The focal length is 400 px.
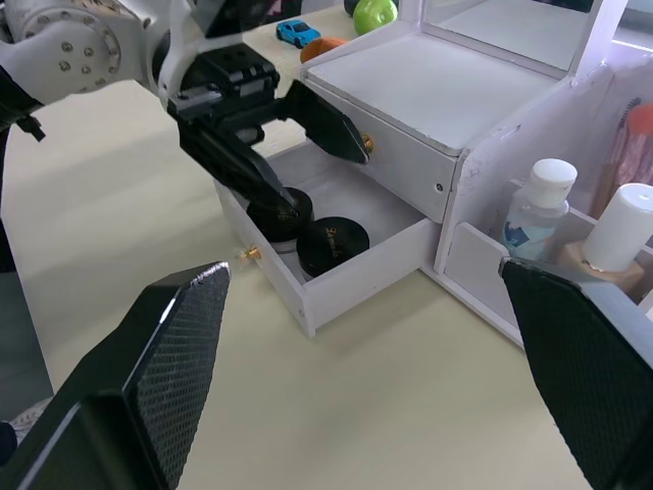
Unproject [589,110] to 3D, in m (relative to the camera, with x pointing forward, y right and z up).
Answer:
(0.304, 0.203, 0.100)

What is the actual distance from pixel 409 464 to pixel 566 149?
10.38 inches

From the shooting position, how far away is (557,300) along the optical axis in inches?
3.02

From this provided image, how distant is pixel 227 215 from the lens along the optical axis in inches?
13.90

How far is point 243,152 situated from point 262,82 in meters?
0.059

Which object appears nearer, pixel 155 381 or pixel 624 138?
pixel 155 381

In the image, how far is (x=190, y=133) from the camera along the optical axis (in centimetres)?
23.1

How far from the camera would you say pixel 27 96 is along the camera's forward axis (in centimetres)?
23.7

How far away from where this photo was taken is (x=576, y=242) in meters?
0.229

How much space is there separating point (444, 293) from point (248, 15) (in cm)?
22.6

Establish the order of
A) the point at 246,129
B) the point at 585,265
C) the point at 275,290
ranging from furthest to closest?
the point at 275,290
the point at 246,129
the point at 585,265

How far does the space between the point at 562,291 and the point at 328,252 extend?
22.0cm

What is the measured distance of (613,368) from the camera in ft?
0.205

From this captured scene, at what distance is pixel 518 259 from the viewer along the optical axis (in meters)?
0.096

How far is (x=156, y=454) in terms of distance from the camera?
6.1cm

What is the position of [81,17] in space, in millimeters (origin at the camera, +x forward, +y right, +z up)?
(230, -143, 130)

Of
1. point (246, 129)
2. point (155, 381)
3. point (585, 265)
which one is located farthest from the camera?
point (246, 129)

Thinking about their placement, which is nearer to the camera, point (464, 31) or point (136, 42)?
point (136, 42)

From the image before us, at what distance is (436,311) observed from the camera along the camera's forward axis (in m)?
0.289

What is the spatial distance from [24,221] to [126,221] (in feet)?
0.332

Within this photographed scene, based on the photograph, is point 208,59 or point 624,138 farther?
point 624,138

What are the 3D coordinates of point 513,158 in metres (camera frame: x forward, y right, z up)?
(0.270, 0.128, 0.056)

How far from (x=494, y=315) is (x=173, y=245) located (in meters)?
0.262
